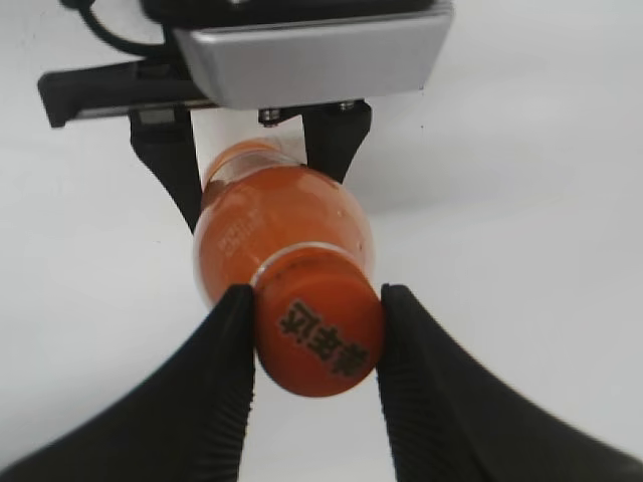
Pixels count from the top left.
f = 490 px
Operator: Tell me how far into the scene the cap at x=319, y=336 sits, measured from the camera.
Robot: Maybe 106 mm.
